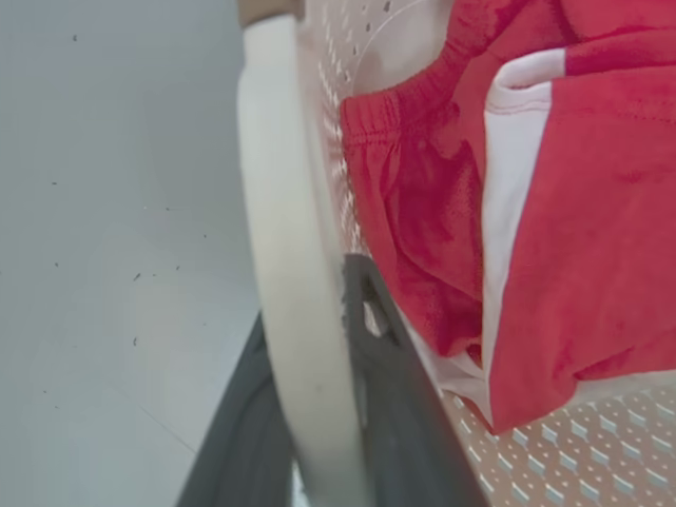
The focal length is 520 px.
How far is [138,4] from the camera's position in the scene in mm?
207

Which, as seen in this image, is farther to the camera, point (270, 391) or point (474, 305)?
point (474, 305)

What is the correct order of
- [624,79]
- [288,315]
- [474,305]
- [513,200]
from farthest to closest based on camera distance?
1. [474,305]
2. [513,200]
3. [624,79]
4. [288,315]

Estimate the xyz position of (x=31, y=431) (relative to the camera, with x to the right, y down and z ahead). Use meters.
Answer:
(-0.141, 0.082, 0.242)

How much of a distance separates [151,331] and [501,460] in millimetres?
153

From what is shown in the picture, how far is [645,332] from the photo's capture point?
0.165m

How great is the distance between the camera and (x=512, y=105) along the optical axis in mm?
156

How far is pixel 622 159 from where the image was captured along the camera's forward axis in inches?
5.80

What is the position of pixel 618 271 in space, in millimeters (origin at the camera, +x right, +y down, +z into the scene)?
(86, 5, 158)

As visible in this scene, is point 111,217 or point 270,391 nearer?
point 270,391

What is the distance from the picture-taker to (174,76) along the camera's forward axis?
21.3cm

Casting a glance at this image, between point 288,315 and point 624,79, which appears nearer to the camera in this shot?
point 288,315

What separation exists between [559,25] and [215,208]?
15.1cm

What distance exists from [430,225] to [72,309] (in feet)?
0.532

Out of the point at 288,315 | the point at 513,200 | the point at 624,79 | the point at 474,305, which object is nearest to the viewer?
the point at 288,315

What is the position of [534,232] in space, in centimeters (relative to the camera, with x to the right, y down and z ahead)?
(6.3, -0.7, 16.6)

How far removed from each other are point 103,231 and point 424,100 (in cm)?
14.9

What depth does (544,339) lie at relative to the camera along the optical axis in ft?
0.570

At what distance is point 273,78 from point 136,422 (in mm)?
218

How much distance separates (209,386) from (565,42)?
199mm

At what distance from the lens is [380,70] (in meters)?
0.196

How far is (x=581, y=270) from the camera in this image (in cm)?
16.1

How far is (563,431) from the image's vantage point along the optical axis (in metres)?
0.199
